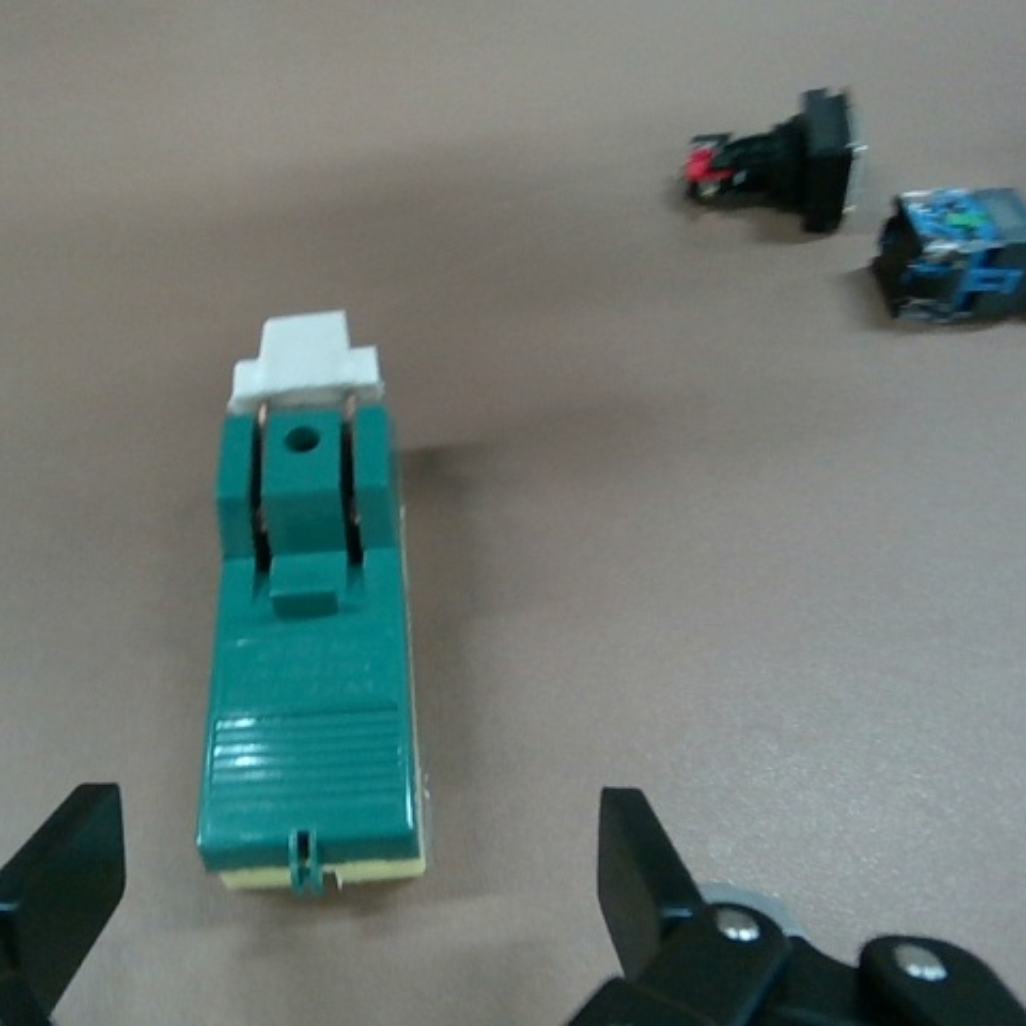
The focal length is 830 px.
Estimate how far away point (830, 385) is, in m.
0.271
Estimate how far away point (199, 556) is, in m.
0.242
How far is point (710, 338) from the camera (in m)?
0.288
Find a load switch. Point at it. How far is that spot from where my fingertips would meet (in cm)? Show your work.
Where the fingertips would meet: pixel (360, 835), depth ≈ 16.4 cm
Load switch: pixel (311, 642), depth ≈ 18.6 cm
Ahead = object depth − fingertip depth = 18.6 − 16.4 = 2.2 cm
Right of the fingertips ≈ -1.2 cm
Down from the fingertips ≈ -3.5 cm
Distance = √(ahead² + right² + down²) = √(2.2² + (-1.2)² + (-3.5)²) = 4.3 cm
